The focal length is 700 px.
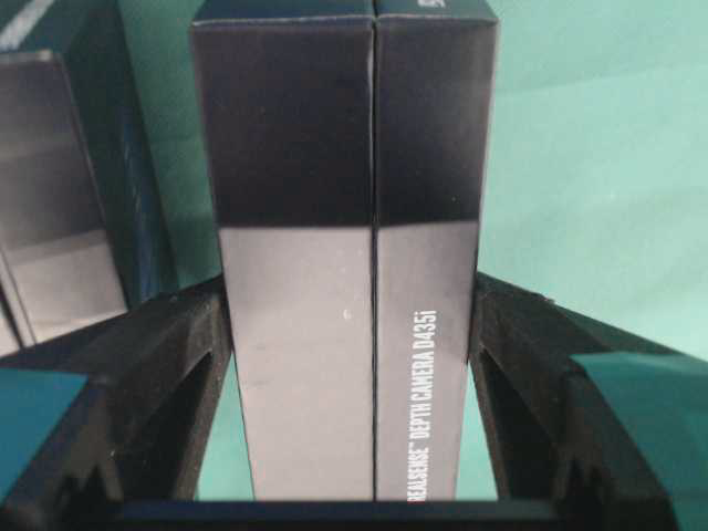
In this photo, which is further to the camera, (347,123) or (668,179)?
(668,179)

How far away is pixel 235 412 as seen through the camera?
0.281 m

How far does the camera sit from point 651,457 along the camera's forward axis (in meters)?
0.085

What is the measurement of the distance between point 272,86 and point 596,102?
157 mm

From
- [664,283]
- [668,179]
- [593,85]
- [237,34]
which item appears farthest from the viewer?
[664,283]

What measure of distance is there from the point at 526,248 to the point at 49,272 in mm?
182

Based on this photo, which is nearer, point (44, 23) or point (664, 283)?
point (44, 23)

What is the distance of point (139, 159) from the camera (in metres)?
0.199

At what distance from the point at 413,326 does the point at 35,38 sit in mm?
93

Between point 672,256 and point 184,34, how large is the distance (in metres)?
0.206

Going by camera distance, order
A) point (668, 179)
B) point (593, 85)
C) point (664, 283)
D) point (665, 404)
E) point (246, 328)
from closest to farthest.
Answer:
point (665, 404) → point (246, 328) → point (593, 85) → point (668, 179) → point (664, 283)

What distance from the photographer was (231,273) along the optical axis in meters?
0.144

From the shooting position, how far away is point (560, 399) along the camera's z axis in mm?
104

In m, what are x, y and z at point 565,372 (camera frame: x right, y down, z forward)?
(0.033, 0.017, 0.106)

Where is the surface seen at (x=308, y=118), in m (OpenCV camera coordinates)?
(-0.006, -0.026, 0.128)

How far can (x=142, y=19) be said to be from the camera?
0.203 metres

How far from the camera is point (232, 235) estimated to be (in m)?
0.140

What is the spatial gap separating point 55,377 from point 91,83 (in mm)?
71

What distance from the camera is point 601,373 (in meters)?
0.101

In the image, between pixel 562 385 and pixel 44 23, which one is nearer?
pixel 562 385

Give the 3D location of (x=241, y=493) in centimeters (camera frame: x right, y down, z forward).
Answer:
(-4.4, 10.1, 30.5)

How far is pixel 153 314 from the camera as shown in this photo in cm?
13.1

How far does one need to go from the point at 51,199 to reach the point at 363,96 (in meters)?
0.061
